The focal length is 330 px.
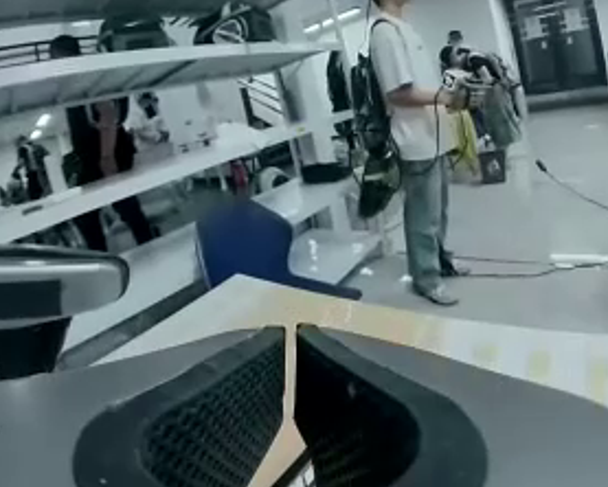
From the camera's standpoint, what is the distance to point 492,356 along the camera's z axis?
0.407 meters

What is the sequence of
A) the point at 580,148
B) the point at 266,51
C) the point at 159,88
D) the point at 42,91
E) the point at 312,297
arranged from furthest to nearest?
the point at 580,148
the point at 159,88
the point at 266,51
the point at 42,91
the point at 312,297

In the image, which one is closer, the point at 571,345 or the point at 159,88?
the point at 571,345

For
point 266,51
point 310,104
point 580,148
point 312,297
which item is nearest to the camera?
point 312,297

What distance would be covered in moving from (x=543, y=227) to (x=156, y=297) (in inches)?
95.72

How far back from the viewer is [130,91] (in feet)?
4.716

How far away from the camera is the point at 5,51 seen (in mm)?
4177

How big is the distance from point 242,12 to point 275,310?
52.27 inches

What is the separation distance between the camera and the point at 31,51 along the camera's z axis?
456.3 cm

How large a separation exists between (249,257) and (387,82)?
958 mm

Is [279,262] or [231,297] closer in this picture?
[231,297]

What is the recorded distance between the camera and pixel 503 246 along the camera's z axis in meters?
2.067

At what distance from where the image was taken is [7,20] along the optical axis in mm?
917

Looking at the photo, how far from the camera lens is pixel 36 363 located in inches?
6.61

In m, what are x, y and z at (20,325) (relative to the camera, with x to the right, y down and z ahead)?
(-0.143, 0.050, 0.140)

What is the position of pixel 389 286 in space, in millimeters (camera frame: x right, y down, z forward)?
(526, 272, 2054)

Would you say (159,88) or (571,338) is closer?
(571,338)

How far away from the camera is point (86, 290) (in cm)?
15.9

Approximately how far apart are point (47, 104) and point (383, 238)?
83.42 inches

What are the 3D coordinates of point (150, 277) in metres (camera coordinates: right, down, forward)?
(-0.596, 0.150, 1.238)

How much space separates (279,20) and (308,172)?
107.9cm

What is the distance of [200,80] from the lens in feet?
5.555

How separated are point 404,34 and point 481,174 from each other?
219.6cm
